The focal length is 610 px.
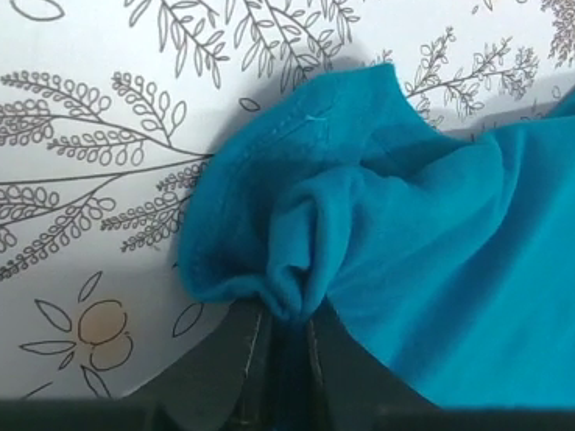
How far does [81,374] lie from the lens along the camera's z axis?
0.125 meters

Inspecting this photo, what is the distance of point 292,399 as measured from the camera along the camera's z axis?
12.3 cm

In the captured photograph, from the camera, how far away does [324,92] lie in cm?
13.8

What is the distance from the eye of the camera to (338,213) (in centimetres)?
13.7

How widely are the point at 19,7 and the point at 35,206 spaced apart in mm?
33

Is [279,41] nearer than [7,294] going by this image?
No

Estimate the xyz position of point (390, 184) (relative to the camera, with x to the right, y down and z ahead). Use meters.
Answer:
(0.026, -0.008, 0.153)

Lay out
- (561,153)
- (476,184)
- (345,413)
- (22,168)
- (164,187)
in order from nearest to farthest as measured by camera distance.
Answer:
(345,413)
(22,168)
(164,187)
(476,184)
(561,153)

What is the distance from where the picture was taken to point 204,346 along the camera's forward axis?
0.327ft

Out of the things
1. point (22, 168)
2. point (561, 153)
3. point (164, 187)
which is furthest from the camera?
point (561, 153)

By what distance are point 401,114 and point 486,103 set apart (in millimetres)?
48

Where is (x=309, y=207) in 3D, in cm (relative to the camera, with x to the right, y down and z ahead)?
(0.5, -0.2, 13.4)

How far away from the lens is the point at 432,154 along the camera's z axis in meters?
0.174

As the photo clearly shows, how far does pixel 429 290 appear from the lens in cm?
18.1

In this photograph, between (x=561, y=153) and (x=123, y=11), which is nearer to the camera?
(x=123, y=11)

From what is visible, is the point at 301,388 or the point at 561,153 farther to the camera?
the point at 561,153

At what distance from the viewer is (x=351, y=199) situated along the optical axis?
14.4 centimetres

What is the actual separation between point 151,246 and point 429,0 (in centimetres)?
9.5

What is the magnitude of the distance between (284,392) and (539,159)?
12.4 centimetres

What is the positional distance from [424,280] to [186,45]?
0.098m

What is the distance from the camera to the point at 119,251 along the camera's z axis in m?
0.121

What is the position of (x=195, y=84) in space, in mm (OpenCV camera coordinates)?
(-18, -25, 119)

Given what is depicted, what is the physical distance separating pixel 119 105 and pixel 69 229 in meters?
0.025
